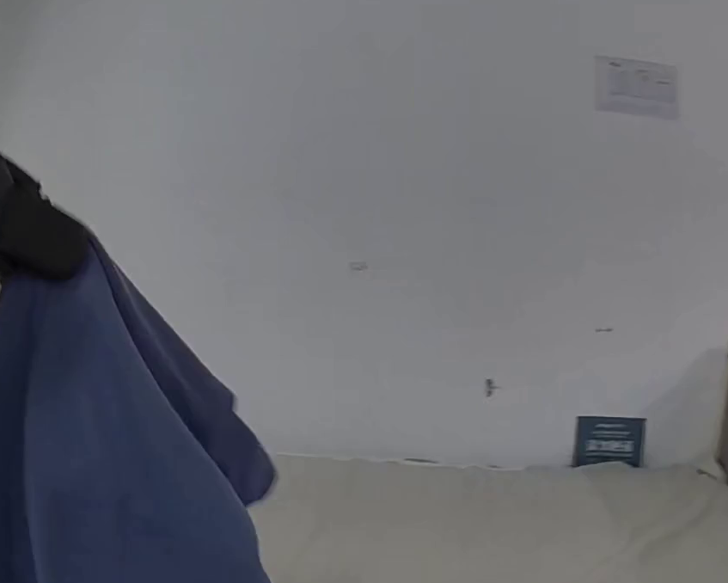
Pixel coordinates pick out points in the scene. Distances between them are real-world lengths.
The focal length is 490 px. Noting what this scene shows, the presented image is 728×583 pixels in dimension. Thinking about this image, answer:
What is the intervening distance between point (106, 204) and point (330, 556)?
4.346 ft

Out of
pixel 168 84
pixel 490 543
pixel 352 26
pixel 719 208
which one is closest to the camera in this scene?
pixel 490 543

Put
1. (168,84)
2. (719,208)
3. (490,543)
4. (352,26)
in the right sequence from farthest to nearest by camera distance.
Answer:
(168,84) → (352,26) → (719,208) → (490,543)

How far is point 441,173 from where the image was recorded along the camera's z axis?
118.3cm

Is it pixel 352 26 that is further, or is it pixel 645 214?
pixel 352 26

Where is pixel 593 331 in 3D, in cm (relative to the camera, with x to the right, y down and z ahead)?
(54.2, 8.4, 107.0)

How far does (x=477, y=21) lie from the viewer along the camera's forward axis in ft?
3.844

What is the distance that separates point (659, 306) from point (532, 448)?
477 mm

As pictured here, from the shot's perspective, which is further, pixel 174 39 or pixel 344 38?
pixel 174 39

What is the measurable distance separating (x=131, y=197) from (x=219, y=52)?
49.3 centimetres

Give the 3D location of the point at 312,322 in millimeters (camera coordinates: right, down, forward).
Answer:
(-133, 77, 1259)

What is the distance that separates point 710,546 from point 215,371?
1.242 m

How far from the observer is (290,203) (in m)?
1.287

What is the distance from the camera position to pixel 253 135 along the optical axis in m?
1.327

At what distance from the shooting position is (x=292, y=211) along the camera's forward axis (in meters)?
1.285

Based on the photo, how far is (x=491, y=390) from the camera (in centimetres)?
113.0

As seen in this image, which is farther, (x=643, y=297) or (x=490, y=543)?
(x=643, y=297)

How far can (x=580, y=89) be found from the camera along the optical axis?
109.7 centimetres

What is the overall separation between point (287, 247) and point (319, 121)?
338mm

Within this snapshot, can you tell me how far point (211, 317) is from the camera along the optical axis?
134.4 cm

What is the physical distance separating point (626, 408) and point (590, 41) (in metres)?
0.961

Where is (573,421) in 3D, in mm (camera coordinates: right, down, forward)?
(503, 310, 1071)

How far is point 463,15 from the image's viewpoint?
1182 mm
